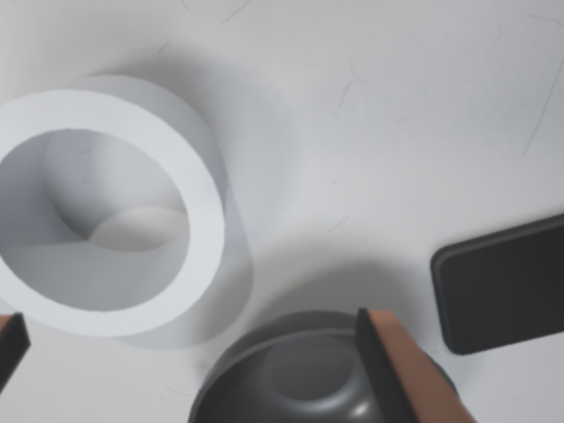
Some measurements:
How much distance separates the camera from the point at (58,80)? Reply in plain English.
Depth: 0.162m.
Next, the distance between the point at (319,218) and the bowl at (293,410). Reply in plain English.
About 0.127m apart.
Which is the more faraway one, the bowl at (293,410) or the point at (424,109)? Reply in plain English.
The bowl at (293,410), it's more distant.
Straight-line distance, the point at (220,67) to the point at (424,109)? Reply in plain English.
Looks like 0.092m.
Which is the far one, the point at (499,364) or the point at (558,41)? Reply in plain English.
I think the point at (499,364).
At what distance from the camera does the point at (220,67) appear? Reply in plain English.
Depth: 0.169m.
